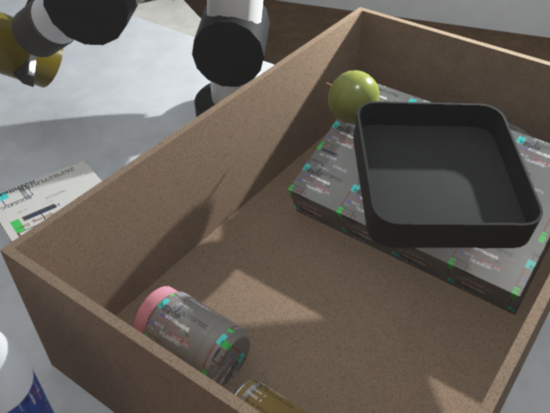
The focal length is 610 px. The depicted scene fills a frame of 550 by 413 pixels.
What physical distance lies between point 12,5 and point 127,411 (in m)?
1.037

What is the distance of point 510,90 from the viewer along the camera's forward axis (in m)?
0.805

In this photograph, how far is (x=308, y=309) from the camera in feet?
2.253

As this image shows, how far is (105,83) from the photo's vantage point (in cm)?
106.3

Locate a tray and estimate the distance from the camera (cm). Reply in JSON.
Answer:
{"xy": [443, 176], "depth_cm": 67.6}

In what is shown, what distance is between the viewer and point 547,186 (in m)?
0.681

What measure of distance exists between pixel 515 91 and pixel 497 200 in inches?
8.69

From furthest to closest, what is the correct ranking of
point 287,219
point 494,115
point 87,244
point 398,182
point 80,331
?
point 287,219
point 494,115
point 398,182
point 87,244
point 80,331

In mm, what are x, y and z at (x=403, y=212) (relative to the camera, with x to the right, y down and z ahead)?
(134, 6, 638)

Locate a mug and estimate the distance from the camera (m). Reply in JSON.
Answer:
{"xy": [4, 49], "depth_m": 0.889}

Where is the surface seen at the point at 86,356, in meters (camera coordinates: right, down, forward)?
(-0.167, 0.133, 0.552)

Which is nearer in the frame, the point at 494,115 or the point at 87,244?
the point at 87,244

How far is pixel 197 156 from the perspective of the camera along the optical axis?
0.693 metres

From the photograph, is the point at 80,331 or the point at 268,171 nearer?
the point at 80,331

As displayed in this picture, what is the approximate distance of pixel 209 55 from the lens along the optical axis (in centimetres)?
85.6

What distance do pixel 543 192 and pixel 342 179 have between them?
230 mm

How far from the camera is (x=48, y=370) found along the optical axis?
639 mm

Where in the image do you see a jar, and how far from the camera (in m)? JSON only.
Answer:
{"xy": [194, 333], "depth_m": 0.589}

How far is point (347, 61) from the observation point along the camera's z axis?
903mm

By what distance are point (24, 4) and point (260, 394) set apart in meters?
1.088
